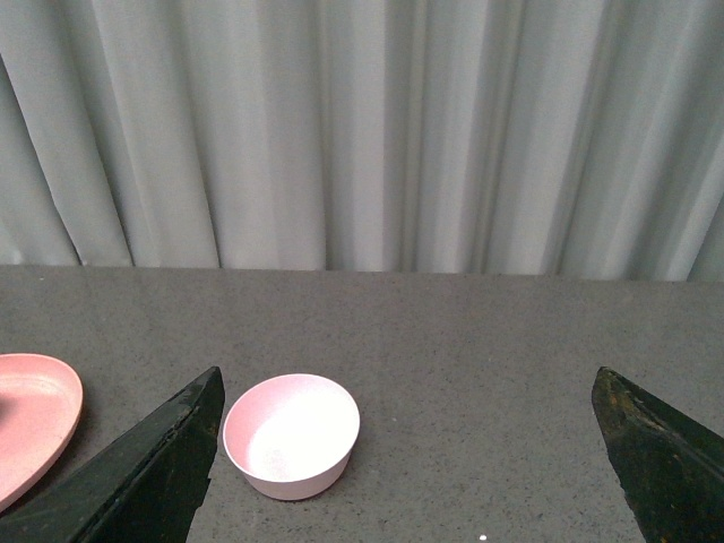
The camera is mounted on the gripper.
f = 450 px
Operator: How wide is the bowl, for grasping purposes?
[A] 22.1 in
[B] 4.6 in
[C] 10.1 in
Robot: [B]
